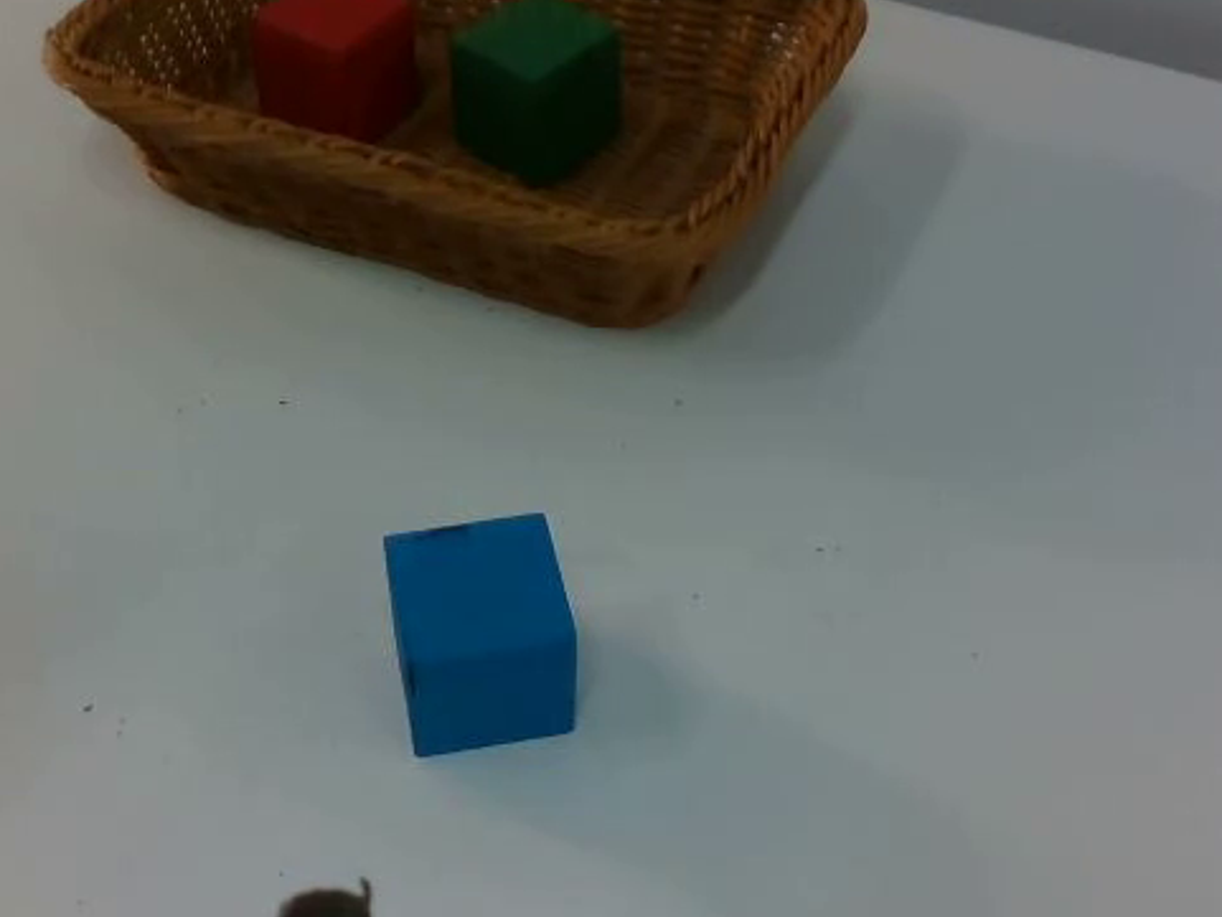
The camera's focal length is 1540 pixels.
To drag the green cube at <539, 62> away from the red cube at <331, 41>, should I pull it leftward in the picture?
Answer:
No
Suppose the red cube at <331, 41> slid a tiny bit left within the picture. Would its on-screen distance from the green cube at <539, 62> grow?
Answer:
Yes
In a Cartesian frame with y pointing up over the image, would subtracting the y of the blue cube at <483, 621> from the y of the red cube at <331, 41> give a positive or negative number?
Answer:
Positive
